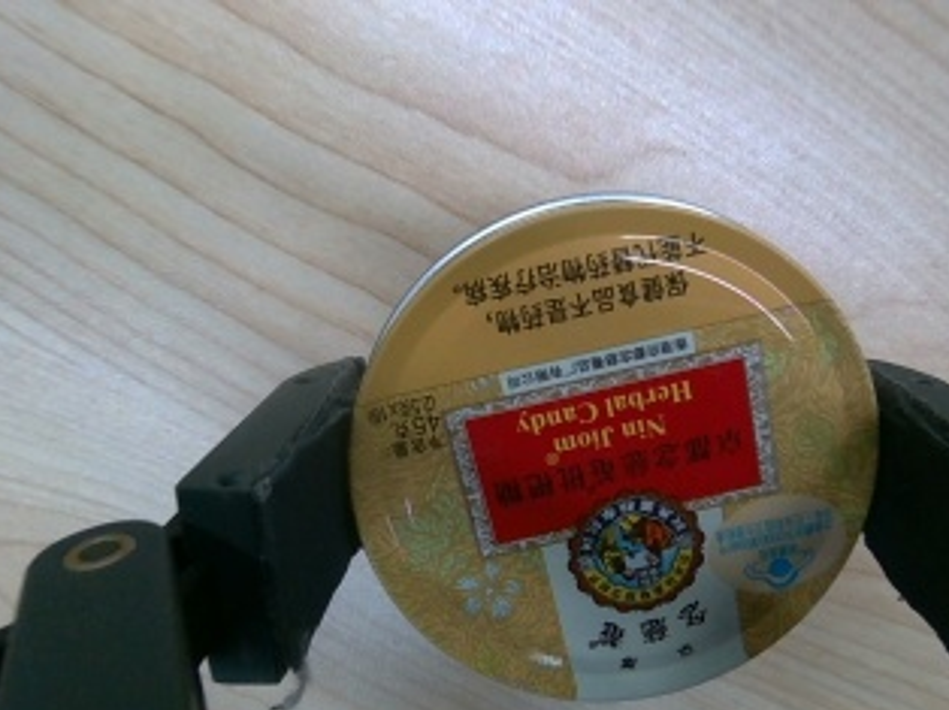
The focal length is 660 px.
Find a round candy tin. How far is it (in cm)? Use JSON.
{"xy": [618, 424], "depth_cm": 8.1}
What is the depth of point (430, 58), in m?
0.107
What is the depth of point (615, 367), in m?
0.079
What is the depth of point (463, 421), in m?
0.080
